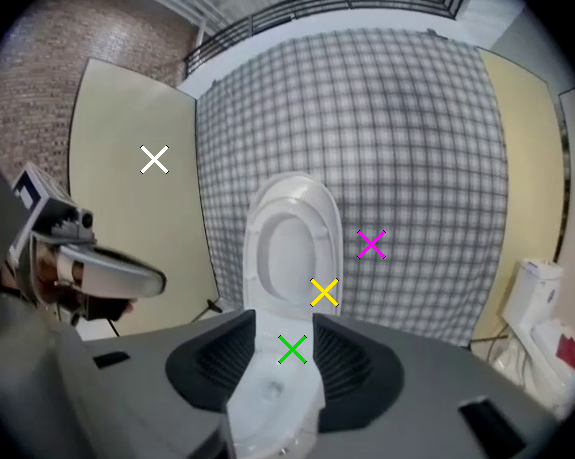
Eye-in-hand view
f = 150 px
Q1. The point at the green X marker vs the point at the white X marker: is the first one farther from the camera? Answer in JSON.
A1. {"answer": false}

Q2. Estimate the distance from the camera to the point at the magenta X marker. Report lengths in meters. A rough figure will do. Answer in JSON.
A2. {"answer_m": 0.65}

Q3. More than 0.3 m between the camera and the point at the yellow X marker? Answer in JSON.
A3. {"answer": true}

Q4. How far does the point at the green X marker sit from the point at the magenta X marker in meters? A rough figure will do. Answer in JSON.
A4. {"answer_m": 0.54}

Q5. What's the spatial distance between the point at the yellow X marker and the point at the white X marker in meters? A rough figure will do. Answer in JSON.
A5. {"answer_m": 1.24}

